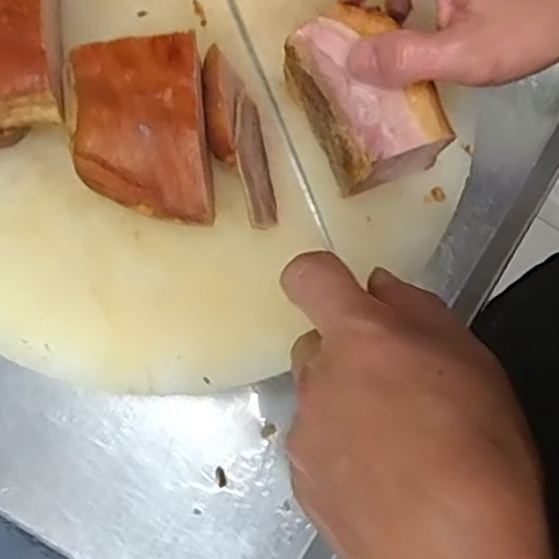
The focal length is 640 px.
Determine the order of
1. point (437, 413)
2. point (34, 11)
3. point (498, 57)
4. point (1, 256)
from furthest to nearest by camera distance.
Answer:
point (1, 256)
point (34, 11)
point (498, 57)
point (437, 413)

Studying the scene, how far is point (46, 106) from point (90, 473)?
0.815 feet

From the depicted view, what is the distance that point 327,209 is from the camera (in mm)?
363

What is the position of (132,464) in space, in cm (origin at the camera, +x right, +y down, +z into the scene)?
(-9.9, 12.2, 44.2)

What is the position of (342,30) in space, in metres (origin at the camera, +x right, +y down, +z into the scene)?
(0.032, -0.127, 0.312)

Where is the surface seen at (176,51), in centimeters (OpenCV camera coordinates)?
(-5.4, -12.1, 32.4)

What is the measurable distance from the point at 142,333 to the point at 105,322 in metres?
0.021

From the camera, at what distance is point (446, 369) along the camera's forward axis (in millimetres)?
218

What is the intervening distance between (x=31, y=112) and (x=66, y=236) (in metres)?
0.070

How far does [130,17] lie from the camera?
0.382 meters

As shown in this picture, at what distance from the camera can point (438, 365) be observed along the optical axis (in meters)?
0.218

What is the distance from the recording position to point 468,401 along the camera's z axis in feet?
0.702

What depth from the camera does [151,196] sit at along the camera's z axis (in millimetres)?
327

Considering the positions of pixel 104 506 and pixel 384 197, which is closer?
pixel 384 197

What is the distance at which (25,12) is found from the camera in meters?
0.313

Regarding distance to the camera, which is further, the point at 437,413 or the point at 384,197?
the point at 384,197

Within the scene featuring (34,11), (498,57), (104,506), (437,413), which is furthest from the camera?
(104,506)

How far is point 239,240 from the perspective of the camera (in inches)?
14.34

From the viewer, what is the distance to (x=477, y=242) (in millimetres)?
477

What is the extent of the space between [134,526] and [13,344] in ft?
0.546

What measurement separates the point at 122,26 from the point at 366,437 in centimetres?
29.3

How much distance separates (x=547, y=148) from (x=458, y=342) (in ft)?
0.994

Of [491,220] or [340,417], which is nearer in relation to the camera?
[340,417]
